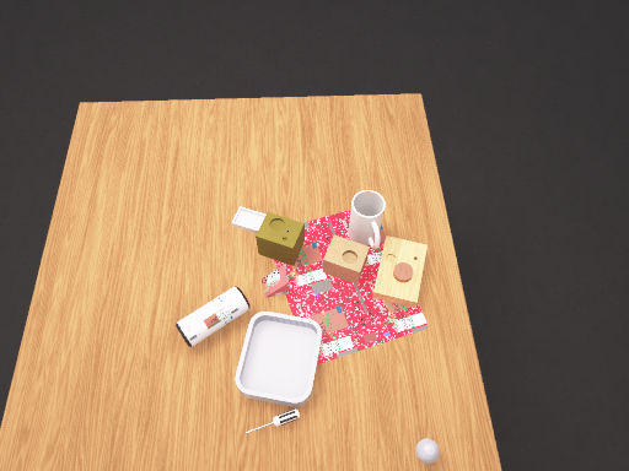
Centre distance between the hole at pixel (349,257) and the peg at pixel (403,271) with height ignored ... 10.8 cm
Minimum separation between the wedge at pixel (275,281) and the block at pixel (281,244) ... 2.5 cm
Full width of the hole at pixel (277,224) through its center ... 3.0 cm
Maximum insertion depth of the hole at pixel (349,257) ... 1.1 cm
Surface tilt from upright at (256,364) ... 90°
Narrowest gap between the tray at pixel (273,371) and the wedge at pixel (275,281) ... 4.1 cm
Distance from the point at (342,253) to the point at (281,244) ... 11.9 cm
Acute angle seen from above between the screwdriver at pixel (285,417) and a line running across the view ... 20°
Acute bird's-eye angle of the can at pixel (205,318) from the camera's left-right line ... 37°
